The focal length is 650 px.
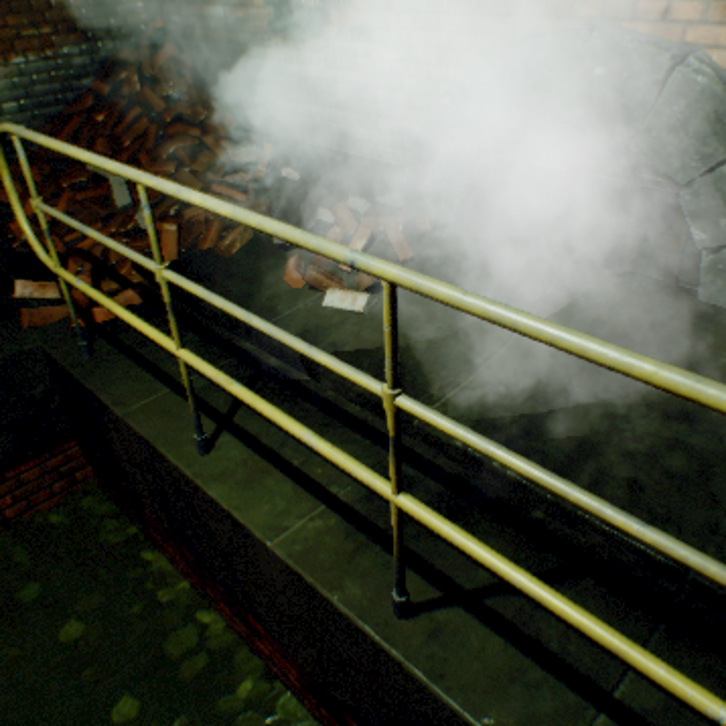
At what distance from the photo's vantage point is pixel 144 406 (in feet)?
11.1

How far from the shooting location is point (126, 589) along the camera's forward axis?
533cm

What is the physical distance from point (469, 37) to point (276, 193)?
1.96 m

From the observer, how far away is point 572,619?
160cm

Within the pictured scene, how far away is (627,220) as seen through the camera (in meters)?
3.25

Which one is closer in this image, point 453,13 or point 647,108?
point 647,108

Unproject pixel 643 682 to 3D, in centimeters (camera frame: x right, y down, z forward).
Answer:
(87, 98, 203)

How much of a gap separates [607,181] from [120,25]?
4742mm

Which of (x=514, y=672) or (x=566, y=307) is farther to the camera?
(x=566, y=307)

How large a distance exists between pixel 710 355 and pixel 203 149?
4097mm

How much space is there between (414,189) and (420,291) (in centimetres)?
279

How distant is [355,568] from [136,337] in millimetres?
2248

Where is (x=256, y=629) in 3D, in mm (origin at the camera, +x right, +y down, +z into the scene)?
(-541, 1355, 3395)

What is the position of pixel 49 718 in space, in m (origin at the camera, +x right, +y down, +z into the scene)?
(-2.46, 2.78, 5.28)

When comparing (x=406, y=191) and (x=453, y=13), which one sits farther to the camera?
(x=406, y=191)

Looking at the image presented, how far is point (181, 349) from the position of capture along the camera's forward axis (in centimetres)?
274

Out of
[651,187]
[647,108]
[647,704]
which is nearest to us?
[647,704]

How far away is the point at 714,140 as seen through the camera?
272 cm

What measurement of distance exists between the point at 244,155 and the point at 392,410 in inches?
160

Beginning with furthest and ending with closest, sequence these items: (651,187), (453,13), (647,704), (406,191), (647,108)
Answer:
1. (406,191)
2. (453,13)
3. (651,187)
4. (647,108)
5. (647,704)

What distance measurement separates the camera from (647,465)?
2.63 meters

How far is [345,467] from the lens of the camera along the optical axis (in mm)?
2099

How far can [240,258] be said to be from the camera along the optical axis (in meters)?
4.54
